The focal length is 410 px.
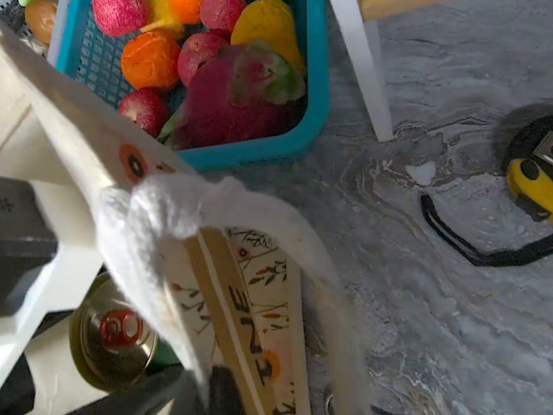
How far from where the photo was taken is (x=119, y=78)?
0.41 meters

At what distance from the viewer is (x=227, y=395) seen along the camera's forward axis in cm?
8.3

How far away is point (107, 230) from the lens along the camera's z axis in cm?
9.6

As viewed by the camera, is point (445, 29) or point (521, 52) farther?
point (445, 29)

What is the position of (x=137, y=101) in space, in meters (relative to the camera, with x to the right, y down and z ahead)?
(-0.141, -0.100, 0.387)

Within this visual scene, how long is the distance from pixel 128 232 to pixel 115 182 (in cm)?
1.4

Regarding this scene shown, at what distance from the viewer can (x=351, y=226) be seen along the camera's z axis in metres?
0.35

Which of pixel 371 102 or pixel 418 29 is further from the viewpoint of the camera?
pixel 418 29

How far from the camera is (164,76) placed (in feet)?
1.32

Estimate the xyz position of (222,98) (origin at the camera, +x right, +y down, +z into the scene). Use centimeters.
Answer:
(-4.4, -8.0, 31.1)

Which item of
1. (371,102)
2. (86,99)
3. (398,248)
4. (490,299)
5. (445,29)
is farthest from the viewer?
(445,29)

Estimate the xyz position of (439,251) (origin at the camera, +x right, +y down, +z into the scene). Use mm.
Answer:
(114, 27, 331)

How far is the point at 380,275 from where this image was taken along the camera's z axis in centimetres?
33.9

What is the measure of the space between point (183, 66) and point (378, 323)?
271 millimetres

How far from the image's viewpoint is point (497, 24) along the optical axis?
0.36 m

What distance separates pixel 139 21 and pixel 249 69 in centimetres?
16.7

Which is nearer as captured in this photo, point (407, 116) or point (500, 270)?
point (500, 270)

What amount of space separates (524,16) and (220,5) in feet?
0.84

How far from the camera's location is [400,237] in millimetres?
341

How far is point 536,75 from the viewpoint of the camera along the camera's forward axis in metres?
0.34

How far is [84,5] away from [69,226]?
35.5 centimetres

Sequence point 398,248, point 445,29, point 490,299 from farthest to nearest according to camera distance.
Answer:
1. point 445,29
2. point 398,248
3. point 490,299

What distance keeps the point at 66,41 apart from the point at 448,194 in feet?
1.17
